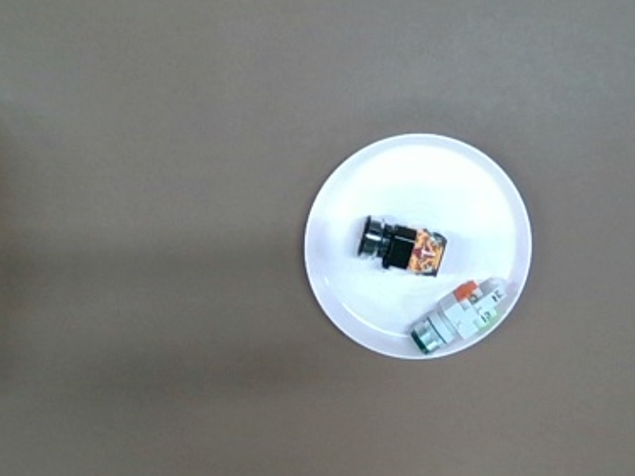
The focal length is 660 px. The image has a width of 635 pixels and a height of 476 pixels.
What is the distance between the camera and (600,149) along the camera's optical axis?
0.524 meters

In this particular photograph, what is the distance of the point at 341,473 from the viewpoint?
0.578 metres

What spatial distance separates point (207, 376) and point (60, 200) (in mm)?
192

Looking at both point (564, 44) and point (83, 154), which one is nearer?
point (564, 44)

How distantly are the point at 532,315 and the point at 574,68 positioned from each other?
0.675 ft

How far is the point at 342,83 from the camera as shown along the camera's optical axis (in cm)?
53.7

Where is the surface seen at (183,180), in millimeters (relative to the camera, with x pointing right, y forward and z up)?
(-109, 558, 47)

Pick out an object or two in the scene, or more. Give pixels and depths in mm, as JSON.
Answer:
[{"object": "orange switch", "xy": [397, 241], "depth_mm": 522}]

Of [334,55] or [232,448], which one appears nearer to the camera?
[334,55]

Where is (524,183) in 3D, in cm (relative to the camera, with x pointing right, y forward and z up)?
(17.1, 53.4, 4.5)

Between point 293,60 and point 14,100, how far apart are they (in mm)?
230

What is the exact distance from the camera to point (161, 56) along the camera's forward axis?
0.546 metres

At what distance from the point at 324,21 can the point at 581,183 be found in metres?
0.247

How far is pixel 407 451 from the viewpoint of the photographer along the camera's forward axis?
0.571 metres

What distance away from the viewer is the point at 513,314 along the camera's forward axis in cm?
54.8

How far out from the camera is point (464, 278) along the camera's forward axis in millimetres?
546

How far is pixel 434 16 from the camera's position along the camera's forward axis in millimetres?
523
